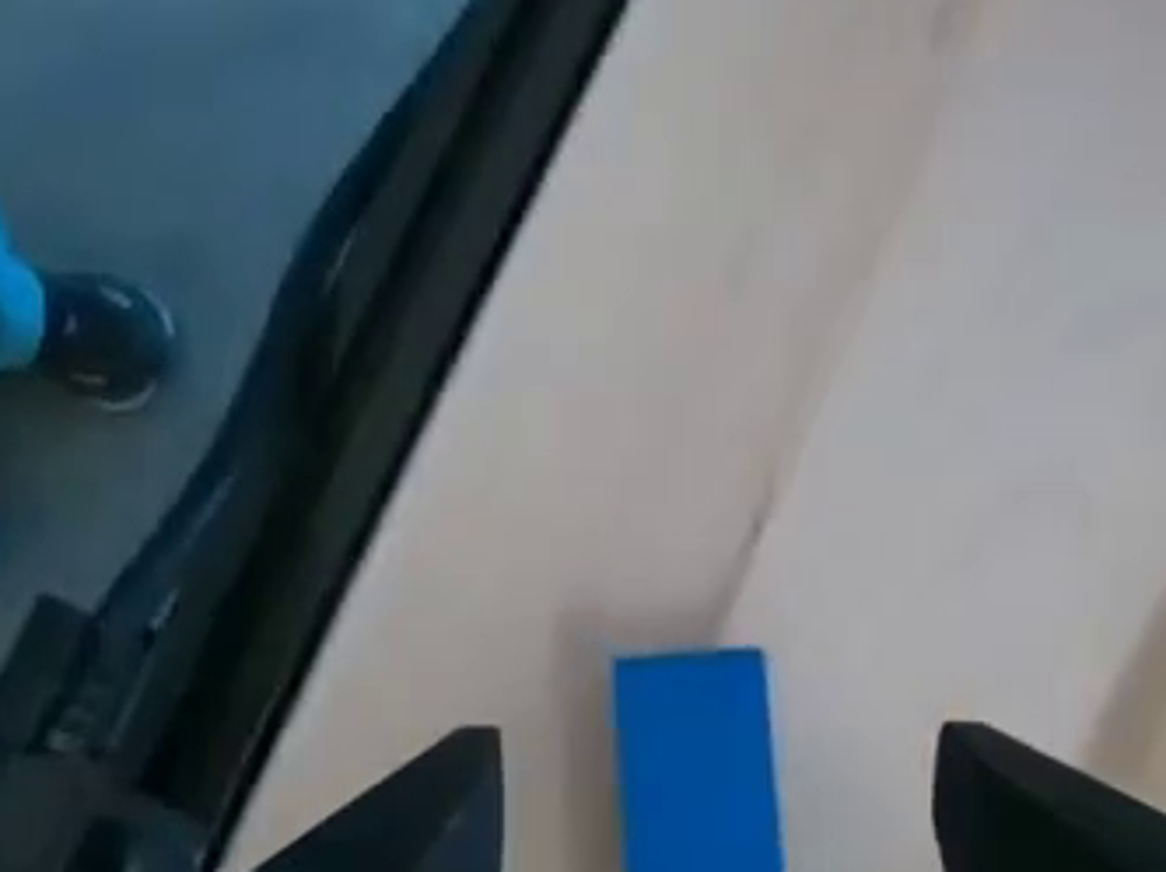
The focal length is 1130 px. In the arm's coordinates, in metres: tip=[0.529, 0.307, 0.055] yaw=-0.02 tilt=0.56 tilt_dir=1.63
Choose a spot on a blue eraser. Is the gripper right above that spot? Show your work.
Blue eraser: at (705, 835)
Where the gripper would land: (723, 778)
Gap right in the picture ~ -0.003 m
Gap up in the picture ~ -0.008 m
Picture right, in the arm's axes = (cos(yaw), sin(yaw)) = (cos(-0.02), sin(-0.02)) = (1.000, -0.020)
Picture up, in the arm's axes = (-sin(yaw), cos(yaw)) = (0.020, 1.000)
Move = gap right * picture right + gap up * picture up = -0.003 * (1.000, -0.020) + (-0.008) * (0.020, 1.000) = (-0.003, -0.008) m
Target = tip + move = (0.529, 0.307) + (-0.003, -0.008) = (0.526, 0.299) m
Length of the move = sqrt((-0.003)**2 + (-0.008)**2) = 0.009 m
Lined up (within 0.02 m)? 0.009 < 0.02, so yes
